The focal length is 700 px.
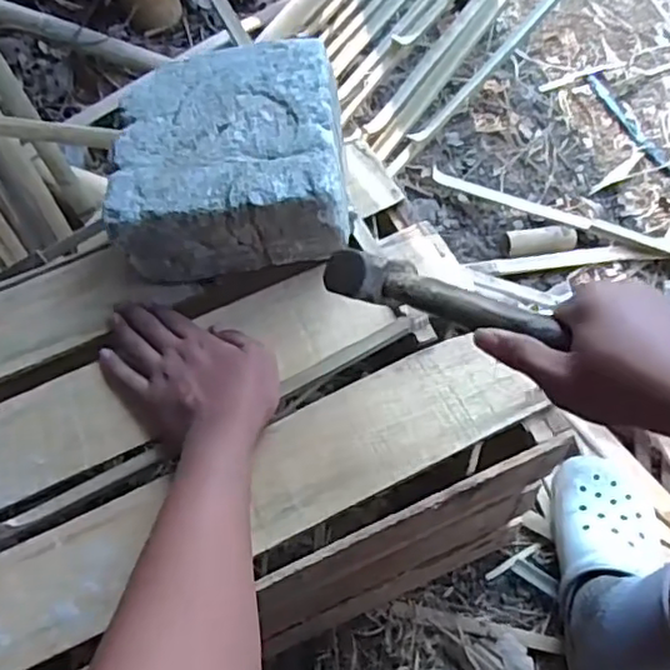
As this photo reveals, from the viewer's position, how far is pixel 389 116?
1.009 metres

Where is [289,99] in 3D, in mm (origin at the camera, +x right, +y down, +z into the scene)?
(-39, -201, 599)

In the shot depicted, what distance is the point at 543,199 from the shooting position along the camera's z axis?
42.06 inches

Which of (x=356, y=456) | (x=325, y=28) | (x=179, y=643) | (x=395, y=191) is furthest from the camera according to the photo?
(x=325, y=28)

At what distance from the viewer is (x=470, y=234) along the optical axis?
105.5 cm

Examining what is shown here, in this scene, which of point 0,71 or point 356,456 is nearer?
point 356,456

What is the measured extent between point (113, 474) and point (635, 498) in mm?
575

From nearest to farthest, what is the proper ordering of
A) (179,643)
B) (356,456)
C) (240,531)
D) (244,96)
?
(179,643), (240,531), (356,456), (244,96)

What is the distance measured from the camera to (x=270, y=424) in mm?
569

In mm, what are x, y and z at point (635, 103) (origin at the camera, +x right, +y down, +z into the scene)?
(493, -380, 1153)

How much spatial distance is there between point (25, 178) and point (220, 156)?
0.494 meters

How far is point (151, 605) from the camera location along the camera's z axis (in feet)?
1.228

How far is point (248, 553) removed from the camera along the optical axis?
442mm

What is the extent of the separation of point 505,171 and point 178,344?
70.6 centimetres

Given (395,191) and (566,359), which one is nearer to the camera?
(566,359)

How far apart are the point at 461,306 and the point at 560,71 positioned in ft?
2.923

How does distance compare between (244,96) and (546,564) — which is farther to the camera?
(546,564)

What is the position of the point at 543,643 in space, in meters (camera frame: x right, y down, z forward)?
(0.233, 0.344, 0.786)

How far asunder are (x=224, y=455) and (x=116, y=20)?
3.412ft

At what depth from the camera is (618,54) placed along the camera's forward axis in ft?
3.939

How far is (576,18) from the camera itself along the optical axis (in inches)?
48.80

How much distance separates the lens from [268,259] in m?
0.615

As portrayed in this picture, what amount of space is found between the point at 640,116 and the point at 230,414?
3.095ft
